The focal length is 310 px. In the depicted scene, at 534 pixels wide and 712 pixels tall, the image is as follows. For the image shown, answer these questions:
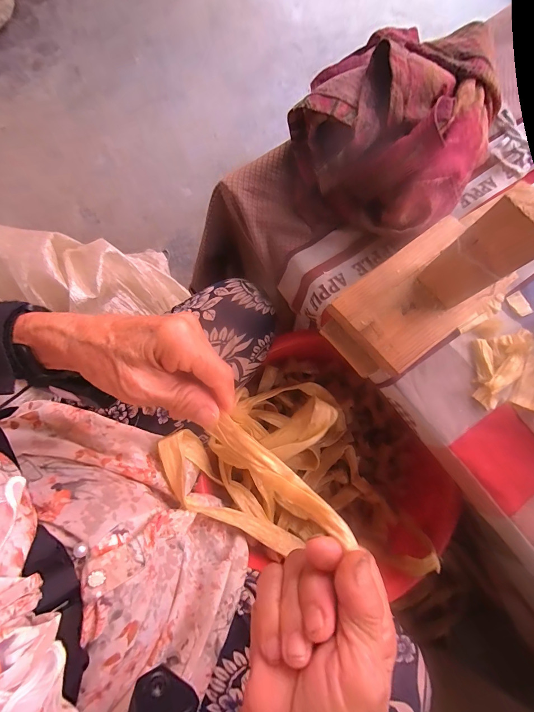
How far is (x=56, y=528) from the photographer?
23.1 centimetres

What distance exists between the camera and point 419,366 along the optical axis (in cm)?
31.5

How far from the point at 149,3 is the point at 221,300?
1226mm

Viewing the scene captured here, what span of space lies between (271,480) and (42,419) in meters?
0.25

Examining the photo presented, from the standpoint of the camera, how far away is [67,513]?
0.778 ft

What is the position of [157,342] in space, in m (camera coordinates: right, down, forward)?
(-0.064, -0.008, 0.182)

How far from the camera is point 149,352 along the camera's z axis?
184 mm

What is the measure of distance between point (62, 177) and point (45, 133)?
0.14 metres

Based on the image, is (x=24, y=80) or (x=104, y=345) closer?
(x=104, y=345)

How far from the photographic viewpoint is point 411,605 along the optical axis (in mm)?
586

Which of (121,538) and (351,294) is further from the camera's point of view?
(351,294)

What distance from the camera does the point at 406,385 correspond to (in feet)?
1.02

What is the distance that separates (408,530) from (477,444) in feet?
0.50

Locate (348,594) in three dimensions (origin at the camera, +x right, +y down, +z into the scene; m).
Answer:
(0.040, 0.119, 0.156)

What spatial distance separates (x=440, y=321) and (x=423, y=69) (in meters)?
0.21

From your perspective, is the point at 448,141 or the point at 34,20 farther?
the point at 34,20

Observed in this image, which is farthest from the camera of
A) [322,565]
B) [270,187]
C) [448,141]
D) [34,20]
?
[34,20]

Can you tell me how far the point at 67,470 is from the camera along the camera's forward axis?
27.0cm

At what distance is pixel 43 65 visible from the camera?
2.935ft

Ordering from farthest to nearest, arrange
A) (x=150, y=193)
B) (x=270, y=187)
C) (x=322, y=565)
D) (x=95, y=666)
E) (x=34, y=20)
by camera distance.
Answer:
(x=34, y=20) → (x=150, y=193) → (x=270, y=187) → (x=95, y=666) → (x=322, y=565)

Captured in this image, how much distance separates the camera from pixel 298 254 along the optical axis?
339 mm

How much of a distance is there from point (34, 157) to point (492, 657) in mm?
1515

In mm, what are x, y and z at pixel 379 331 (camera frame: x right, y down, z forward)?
(101, -22, 282)
